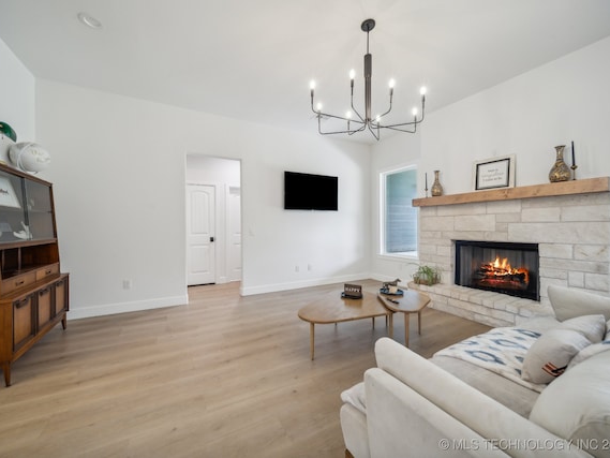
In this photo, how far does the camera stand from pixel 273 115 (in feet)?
13.1

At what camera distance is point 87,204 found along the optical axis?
308 centimetres

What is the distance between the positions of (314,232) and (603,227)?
3539mm

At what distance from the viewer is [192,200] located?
5088 millimetres

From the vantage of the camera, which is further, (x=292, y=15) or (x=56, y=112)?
(x=56, y=112)

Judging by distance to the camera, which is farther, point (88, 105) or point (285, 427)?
point (88, 105)

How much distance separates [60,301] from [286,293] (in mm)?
2925

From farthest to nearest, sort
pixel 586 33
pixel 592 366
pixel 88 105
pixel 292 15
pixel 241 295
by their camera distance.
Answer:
pixel 241 295 > pixel 88 105 > pixel 586 33 > pixel 292 15 > pixel 592 366

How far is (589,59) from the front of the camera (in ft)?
8.80

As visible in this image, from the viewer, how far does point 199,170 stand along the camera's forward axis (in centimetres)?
514

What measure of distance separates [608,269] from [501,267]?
0.93 metres

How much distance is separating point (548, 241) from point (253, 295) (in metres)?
3.85

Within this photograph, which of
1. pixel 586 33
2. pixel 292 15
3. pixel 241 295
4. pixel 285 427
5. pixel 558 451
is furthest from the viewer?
pixel 241 295

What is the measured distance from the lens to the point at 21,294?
187 cm

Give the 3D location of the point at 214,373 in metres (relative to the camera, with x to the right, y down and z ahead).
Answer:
(-0.74, 1.17, 2.00)

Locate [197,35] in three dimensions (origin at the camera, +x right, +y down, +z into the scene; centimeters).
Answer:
(-101, -180, 229)

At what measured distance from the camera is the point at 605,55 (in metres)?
2.59

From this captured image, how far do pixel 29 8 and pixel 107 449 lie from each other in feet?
10.8

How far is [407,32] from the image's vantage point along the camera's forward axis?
92.3 inches

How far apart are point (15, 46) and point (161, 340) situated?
328 centimetres

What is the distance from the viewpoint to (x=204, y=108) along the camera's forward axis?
12.1 ft

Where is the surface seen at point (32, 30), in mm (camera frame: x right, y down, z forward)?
(-2484, -1804, 2140)

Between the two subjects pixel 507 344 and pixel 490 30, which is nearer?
pixel 507 344
